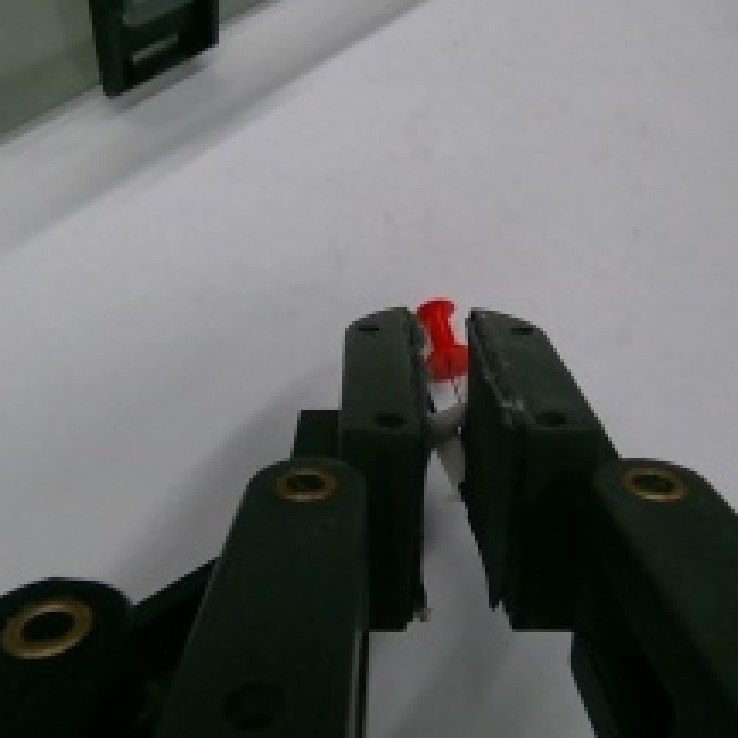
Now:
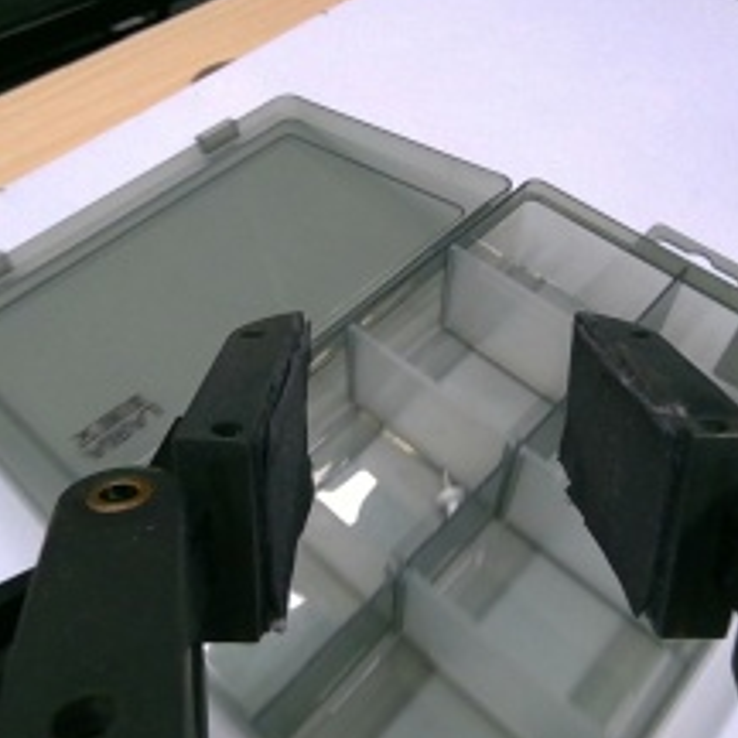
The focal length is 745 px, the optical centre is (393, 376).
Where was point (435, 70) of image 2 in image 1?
out of view
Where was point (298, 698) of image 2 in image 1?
out of view
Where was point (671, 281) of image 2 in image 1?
out of view
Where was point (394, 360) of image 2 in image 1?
out of view
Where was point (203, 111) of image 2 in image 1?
out of view
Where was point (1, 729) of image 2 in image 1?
on the gripper
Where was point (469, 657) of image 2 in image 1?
out of view
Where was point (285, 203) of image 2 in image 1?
out of view
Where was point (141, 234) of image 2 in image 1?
out of view
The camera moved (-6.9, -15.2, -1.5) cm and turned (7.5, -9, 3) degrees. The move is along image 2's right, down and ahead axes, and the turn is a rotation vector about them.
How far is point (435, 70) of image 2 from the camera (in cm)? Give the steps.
Same point in image 1: out of view, so can't triangulate
Depth: about 38.8 cm
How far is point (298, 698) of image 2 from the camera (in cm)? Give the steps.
Same point in image 1: out of view, so can't triangulate
Depth: about 19.5 cm
